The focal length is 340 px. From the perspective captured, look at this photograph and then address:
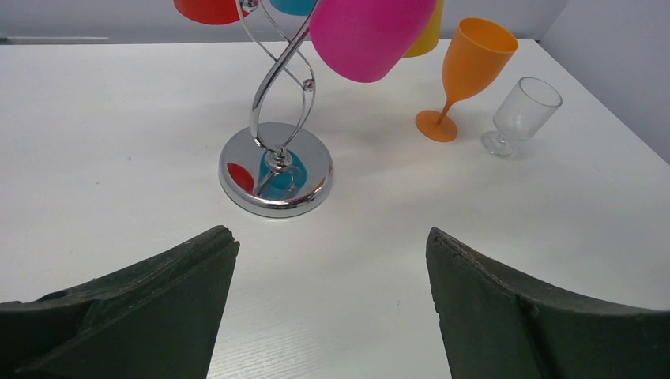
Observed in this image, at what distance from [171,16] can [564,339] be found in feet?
2.223

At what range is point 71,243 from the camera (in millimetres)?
350

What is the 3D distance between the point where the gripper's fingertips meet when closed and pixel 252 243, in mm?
261

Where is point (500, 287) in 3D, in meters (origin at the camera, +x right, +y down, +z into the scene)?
(0.039, 0.022, 0.082)

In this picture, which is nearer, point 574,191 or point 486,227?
point 486,227

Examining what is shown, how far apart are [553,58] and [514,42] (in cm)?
47.1

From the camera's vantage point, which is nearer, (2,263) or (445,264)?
(445,264)

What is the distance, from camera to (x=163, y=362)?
0.091 metres

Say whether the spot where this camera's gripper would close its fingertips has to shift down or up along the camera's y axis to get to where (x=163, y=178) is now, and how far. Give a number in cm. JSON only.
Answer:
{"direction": "up", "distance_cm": 3.6}

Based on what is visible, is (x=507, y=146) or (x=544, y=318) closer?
(x=544, y=318)

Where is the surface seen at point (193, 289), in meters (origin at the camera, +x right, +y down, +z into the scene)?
(-0.046, 0.030, 0.108)

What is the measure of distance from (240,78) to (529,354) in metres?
0.564

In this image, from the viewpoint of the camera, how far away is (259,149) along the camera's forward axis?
44.7 centimetres

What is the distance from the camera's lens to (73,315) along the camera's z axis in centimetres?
6.1

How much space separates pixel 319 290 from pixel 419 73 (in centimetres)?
47.4

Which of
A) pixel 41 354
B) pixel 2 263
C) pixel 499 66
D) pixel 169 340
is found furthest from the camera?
pixel 499 66

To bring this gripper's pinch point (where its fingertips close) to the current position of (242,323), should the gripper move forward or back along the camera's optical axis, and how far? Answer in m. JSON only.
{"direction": "forward", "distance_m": 0.189}

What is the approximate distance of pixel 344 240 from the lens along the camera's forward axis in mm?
416

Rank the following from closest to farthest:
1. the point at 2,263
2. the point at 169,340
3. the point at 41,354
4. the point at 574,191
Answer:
the point at 41,354 → the point at 169,340 → the point at 2,263 → the point at 574,191

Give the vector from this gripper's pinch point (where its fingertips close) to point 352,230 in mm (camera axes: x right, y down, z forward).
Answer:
(21, 29, 276)

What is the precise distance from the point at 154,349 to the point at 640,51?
0.952 meters

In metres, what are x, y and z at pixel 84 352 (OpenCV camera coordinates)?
(-0.048, 0.030, 0.063)

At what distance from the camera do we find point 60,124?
431mm

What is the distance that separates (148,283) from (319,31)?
0.753ft

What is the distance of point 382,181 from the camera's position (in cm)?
48.3

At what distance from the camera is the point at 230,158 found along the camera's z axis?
0.431 m

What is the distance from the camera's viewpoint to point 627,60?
0.714m
